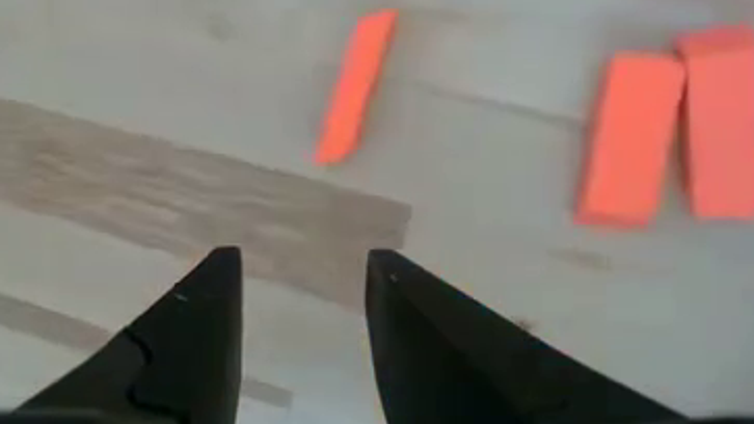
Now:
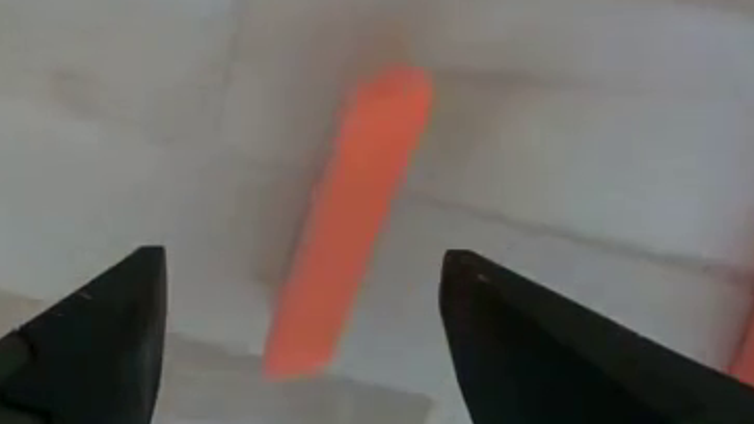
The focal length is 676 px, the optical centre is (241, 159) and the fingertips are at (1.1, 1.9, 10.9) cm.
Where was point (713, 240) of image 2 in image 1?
[556, 101]
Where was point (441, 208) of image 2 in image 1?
[409, 86]
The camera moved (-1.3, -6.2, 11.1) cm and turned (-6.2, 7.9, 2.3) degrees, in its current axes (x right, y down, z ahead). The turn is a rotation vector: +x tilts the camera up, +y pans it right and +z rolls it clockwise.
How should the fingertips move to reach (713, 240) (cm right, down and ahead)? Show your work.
Same point in image 1: (556, 101)
Lens distortion: small
Corrected for the turn = (556, 101) rotated by (6.2, -7.9, -2.3) degrees = (449, 21)
Parallax in x = 449 - 713 = -264 px
Pixels from centre = 449 - 241 = 208 px
Depth = (focal length * move right - pixels from centre * move ahead) / parallax = (676 * (-1.3) - 208 * 11.1) / (-264) = (-878.8 - 2308.8) / (-264) = -3187.6 / (-264) = 12.1 cm
Right of the camera ~ 8.6 cm
Down from the camera ~ 1.5 cm
Offset = (right, down, depth) - fingertips = (8.6, 1.5, 12.1) - (1.1, 1.9, 10.9) = (7.5, -0.4, 1.2) cm
Would the fingertips close on that exact spot? no
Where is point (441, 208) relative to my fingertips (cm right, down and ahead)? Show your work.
Same point in image 1: (409, 86)
Lens distortion: small
Corrected for the turn = (409, 86) rotated by (6.2, -7.9, -2.3) degrees = (310, 9)
Parallax in y = 9 - 208 = -199 px
Pixels from centre = 9 - 159 = -150 px
Depth = (focal length * move down - pixels from centre * move ahead) / parallax = (676 * (-6.2) - (-150) * 11.1) / (-199) = (-4191.2 - (-1665)) / (-199) = -2526.2 / (-199) = 12.7 cm
Right of the camera = (x - centre x) * depth / focal length = (441 - 241) * 12.7 / 676 = 3.8 cm
Down from the camera = (y - centre y) * depth / focal length = (208 - 159) * 12.7 / 676 = 0.9 cm
Offset = (right, down, depth) - fingertips = (3.8, 0.9, 12.7) - (1.1, 1.9, 10.9) = (2.7, -1.0, 1.8) cm
Would the fingertips close on that exact spot? no
